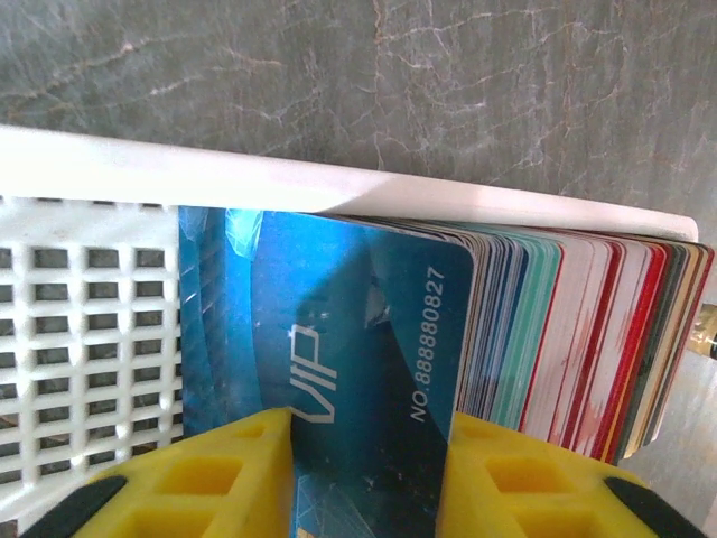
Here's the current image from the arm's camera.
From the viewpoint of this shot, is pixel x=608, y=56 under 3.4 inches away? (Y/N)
N
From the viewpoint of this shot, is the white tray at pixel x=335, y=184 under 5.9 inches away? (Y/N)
Y
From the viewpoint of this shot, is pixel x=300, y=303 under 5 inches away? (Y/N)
Y
